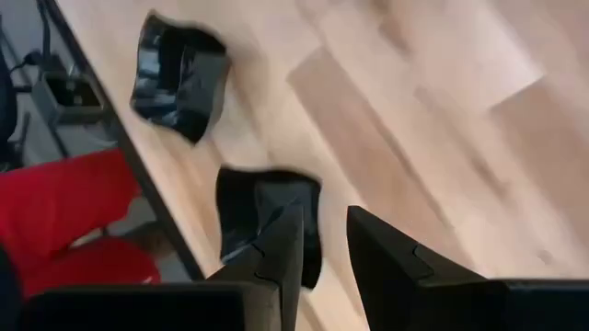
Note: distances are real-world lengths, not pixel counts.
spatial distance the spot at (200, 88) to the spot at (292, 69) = 2.9in
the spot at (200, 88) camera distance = 9.3in
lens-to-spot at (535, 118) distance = 6.8in
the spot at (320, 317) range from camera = 9.8in
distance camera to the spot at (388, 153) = 8.3in
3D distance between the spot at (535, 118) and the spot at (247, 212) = 7.8in
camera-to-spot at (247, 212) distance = 9.1in
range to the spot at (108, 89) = 12.7in
